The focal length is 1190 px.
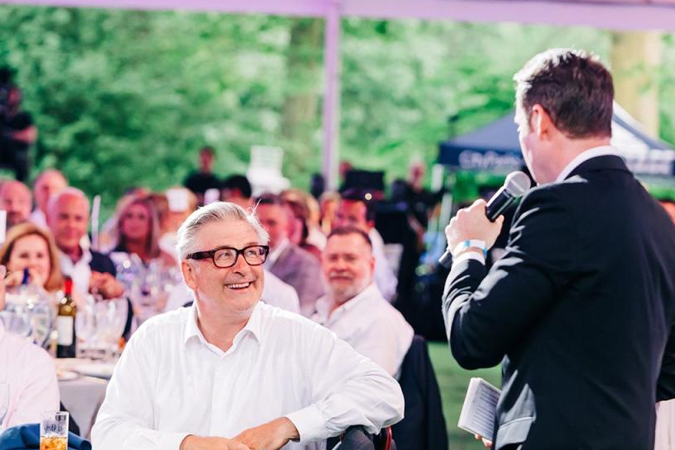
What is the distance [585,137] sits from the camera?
268 cm

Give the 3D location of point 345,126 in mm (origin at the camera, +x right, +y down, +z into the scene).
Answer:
(178, -2122, 25708)

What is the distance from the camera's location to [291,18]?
23097 millimetres

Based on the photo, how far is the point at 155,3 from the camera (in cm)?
1137

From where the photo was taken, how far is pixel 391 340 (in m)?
5.24

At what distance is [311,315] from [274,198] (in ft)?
4.31

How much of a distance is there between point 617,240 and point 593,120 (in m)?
0.28

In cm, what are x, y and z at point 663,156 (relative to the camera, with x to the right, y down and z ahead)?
(345, -73, 1261)

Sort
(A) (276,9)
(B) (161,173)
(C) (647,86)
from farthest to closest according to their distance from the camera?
(B) (161,173) > (C) (647,86) > (A) (276,9)

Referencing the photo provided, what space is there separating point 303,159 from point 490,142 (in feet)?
36.7

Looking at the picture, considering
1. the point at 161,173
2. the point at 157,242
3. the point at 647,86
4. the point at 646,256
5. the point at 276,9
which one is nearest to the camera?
the point at 646,256

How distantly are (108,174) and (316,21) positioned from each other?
16.4 feet

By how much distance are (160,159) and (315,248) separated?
15031 mm

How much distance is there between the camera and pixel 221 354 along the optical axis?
341cm

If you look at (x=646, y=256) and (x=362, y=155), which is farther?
(x=362, y=155)

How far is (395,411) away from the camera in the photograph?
11.0 ft

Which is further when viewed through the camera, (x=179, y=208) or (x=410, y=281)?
(x=410, y=281)

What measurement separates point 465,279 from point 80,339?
3486 mm

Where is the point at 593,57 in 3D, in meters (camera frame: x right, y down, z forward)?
(0.59, -0.39, 2.77)

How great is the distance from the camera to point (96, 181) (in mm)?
23168

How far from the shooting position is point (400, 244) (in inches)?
473

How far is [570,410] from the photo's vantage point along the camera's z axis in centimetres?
260

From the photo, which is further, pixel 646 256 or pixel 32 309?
pixel 32 309
